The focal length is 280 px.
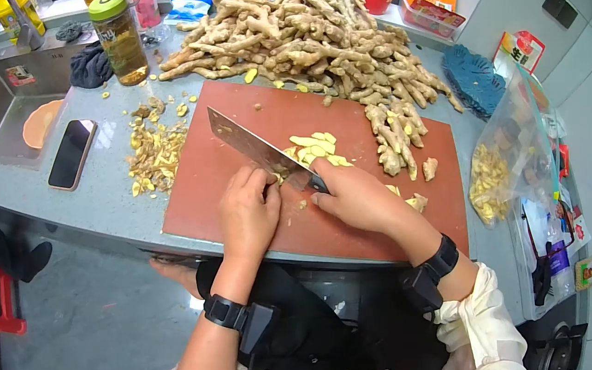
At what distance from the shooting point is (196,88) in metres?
0.502

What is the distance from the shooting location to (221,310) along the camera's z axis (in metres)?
0.318

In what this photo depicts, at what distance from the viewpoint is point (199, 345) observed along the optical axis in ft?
0.995

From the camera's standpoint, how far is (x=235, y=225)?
0.353 meters

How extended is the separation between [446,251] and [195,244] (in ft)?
1.128

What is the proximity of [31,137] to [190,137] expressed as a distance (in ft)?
2.016

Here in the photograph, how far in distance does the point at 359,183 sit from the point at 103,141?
448 mm

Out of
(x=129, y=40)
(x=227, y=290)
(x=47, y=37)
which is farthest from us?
(x=47, y=37)

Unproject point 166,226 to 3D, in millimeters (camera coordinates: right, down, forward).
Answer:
(-194, 64, 394)

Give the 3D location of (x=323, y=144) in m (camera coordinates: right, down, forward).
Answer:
(0.047, -0.068, 0.473)

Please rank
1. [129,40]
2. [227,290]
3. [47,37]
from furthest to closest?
[47,37] → [129,40] → [227,290]

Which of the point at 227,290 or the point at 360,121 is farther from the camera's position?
the point at 360,121

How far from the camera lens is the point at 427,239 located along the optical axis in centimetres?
30.5

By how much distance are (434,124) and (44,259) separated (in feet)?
5.361

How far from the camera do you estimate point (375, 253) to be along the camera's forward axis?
0.436 meters

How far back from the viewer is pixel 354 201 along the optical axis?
327 millimetres

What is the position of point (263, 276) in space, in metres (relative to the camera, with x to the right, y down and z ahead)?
(-0.057, 0.171, 0.509)

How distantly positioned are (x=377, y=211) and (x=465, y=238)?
0.917ft

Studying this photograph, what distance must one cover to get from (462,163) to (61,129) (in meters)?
0.851

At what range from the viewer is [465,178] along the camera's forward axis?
0.522 metres

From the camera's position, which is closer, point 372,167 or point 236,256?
point 236,256

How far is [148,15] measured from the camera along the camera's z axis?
0.524 m

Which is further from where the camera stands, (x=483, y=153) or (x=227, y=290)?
(x=483, y=153)
